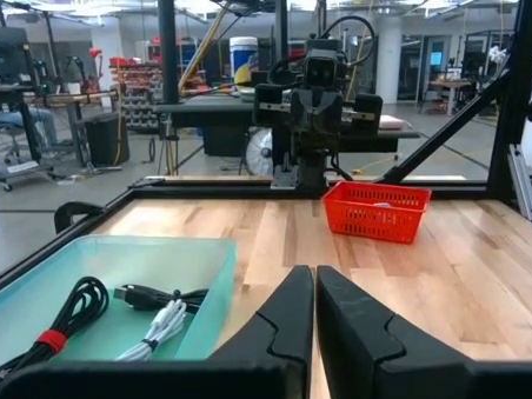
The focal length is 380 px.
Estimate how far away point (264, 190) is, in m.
0.863
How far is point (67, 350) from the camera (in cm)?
39.7
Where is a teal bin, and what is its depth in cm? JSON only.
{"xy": [185, 265], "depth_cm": 50.8}
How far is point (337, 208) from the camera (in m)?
0.664
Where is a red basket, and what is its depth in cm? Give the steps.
Position in the image: (363, 218)
Edge pixels: (325, 205), (420, 217)
Size in pixels = √((420 − 325)² + (217 − 205)²) = 96 px
True size ≈ 15.7 cm
Distance = focal length × true size ÷ size in pixels = 380 × 15.7 ÷ 96 = 62.1 cm
